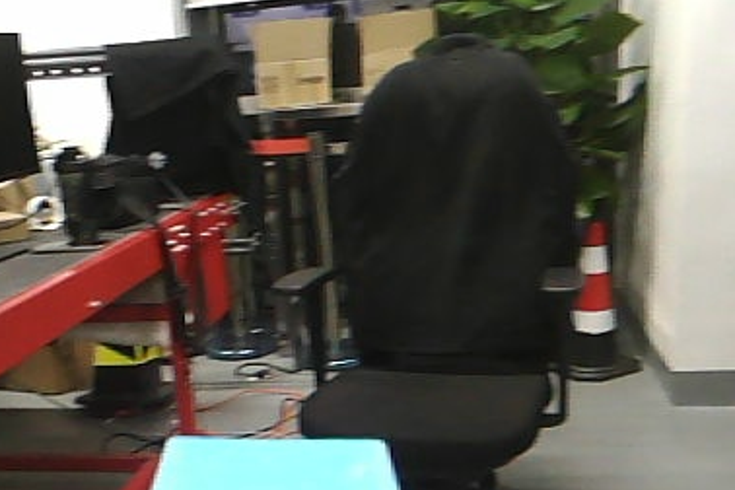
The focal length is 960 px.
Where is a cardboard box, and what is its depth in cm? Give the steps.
Position in the image: (290, 47)
Edges: (291, 19), (296, 106)
Span in pixels = √((296 − 291)² + (106 − 19)²) = 87 px
Actual span ≈ 28.5 cm
Depth = focal length × actual span / span in pixels = 960 × 28.5 / 87 = 314.5 cm
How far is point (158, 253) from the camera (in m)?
2.220
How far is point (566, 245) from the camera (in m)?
2.106
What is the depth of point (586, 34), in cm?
305.6
